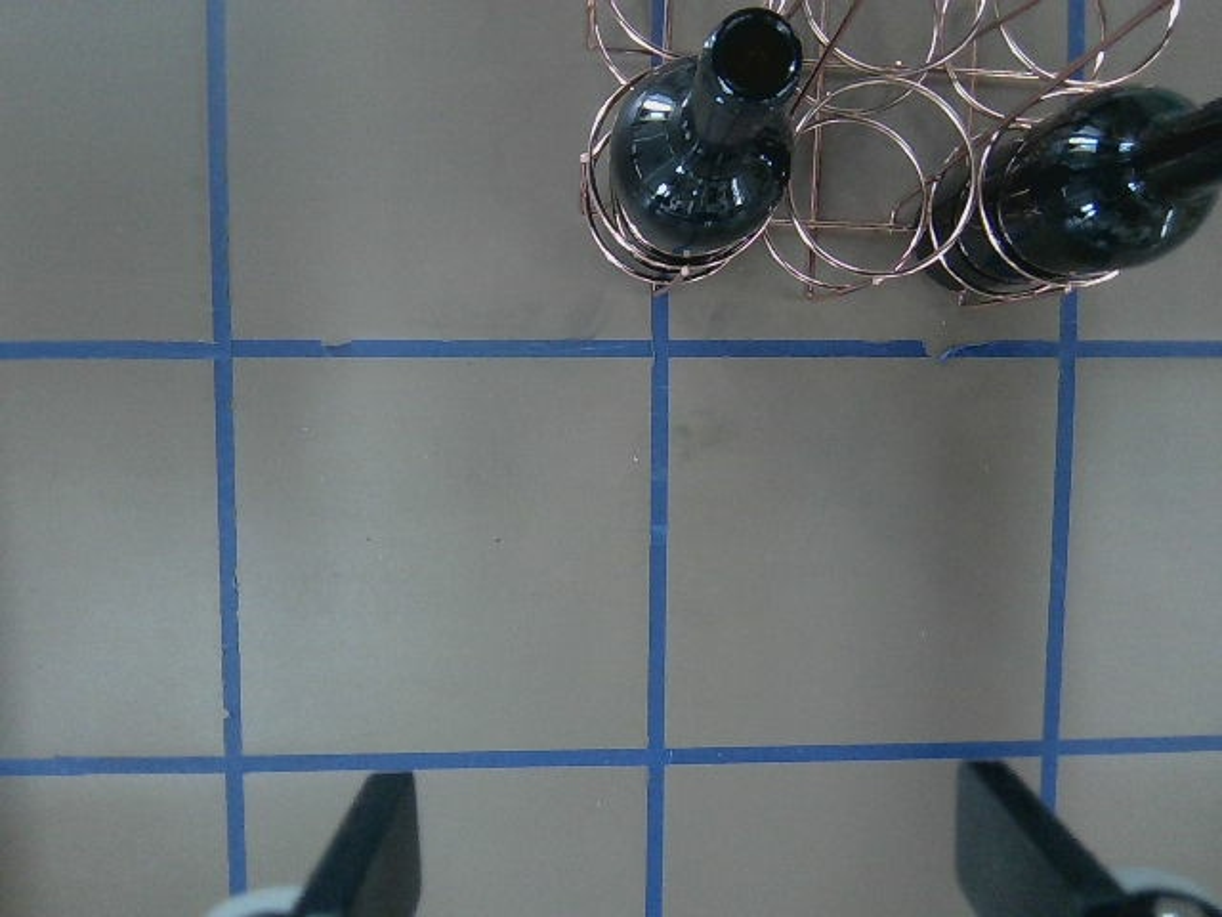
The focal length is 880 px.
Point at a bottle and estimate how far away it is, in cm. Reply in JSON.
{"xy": [701, 134], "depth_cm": 28.9}
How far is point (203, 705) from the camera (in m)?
0.504
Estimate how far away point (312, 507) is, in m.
0.498
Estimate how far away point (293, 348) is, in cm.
49.1
